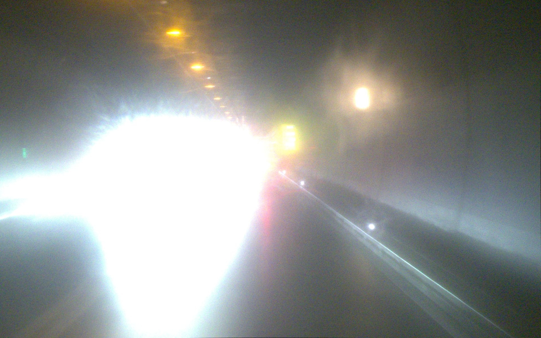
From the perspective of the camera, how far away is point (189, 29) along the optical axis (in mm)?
27062

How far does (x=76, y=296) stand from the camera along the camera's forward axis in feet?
32.1

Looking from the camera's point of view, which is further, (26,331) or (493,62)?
(493,62)

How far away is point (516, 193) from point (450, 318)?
4115mm

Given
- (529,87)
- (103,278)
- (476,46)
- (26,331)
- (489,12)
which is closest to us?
(26,331)

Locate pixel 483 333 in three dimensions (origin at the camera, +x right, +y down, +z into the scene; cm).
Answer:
(186, 145, 836)

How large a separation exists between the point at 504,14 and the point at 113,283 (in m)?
6.32

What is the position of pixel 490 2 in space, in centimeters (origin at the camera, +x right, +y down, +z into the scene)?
(316, -231, 1375)

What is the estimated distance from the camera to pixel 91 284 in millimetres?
10888

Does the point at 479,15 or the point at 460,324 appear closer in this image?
the point at 460,324

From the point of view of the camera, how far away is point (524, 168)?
12.3 meters

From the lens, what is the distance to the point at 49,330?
8027mm

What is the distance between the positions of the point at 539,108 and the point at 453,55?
5.00m

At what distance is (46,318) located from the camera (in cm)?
877

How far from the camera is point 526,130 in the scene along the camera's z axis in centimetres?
1268

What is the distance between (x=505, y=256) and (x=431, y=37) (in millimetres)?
6819

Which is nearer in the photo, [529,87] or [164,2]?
[529,87]

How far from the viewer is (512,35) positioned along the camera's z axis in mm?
12839

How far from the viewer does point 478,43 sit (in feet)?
48.9

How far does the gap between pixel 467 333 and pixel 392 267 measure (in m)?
4.82

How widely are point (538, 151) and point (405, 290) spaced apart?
8.79 feet

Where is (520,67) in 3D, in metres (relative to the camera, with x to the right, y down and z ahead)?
(3.33, -1.29, 12.76)

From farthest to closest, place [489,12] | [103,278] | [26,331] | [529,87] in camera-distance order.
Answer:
[489,12]
[529,87]
[103,278]
[26,331]
